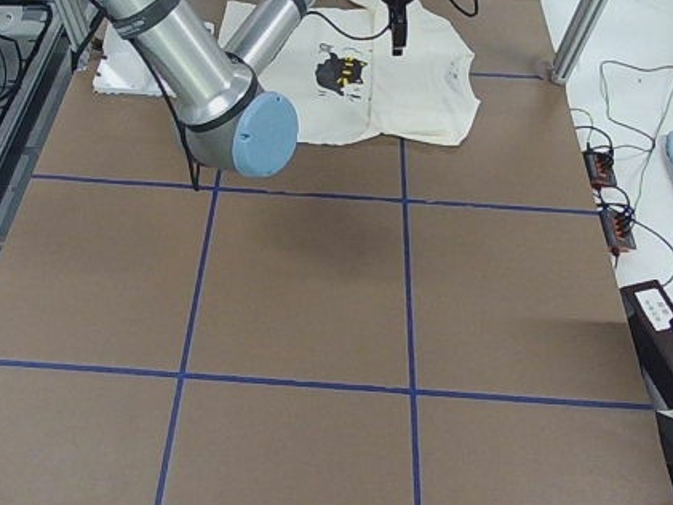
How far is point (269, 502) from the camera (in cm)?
91.0
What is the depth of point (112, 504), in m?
0.907
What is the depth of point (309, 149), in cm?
131.6
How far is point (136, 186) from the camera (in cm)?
125.9
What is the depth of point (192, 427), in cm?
97.2
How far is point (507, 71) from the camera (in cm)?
146.9
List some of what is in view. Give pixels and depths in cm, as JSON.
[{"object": "cream cat print shirt", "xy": [342, 77], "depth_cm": 145.2}, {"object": "orange black connector box", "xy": [601, 170], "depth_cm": 137.7}]
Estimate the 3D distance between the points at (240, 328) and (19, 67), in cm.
191.2
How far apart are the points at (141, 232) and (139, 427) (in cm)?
38.4
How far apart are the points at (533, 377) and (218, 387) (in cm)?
54.4
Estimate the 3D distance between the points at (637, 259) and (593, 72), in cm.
59.9
